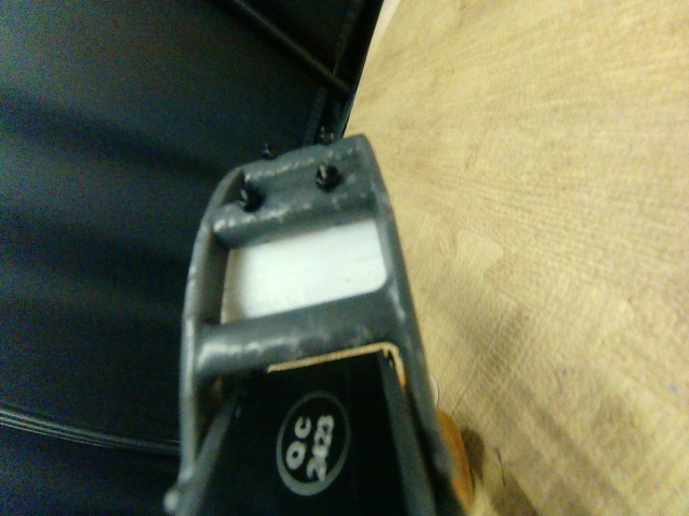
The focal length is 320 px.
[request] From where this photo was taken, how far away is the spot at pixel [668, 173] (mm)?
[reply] 108
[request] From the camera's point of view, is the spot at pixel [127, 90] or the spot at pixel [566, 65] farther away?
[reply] spot at pixel [127, 90]
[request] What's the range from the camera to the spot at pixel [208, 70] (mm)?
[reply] 493
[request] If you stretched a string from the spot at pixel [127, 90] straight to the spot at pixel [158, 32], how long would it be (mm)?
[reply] 99
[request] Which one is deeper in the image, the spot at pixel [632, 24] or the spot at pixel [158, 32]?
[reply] spot at pixel [158, 32]
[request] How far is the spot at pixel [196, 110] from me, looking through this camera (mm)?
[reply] 500
